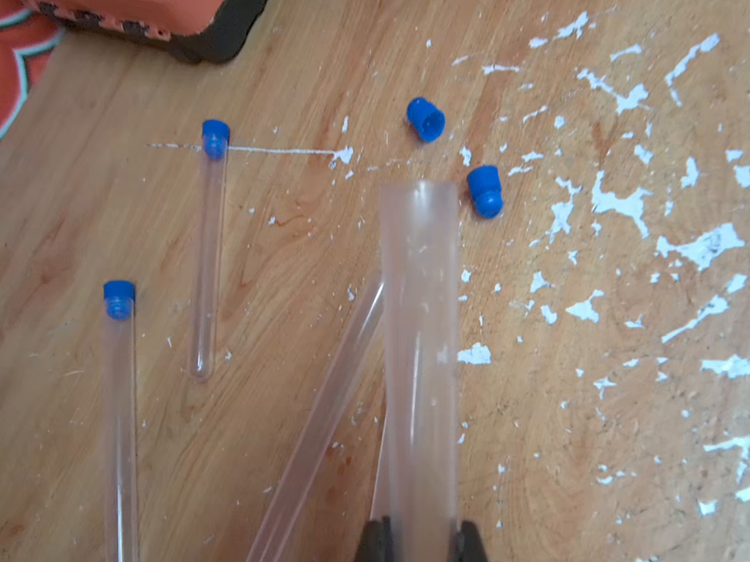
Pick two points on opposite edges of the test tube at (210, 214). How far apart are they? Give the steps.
Actual size ≈ 15.9 cm
Edges: (201, 381), (216, 120)
Size in pixels = √((216 - 201)² + (381 - 120)²) = 261 px
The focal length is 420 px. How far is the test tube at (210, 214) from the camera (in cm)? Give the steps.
Distance = focal length × actual size / size in pixels = 420 × 15.9 / 261 = 25.6 cm
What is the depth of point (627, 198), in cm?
19.1
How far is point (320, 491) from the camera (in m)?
0.199
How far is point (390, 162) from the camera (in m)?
0.238
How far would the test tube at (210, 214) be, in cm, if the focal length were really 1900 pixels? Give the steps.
Distance = focal length × actual size / size in pixels = 1900 × 15.9 / 261 = 115.7 cm
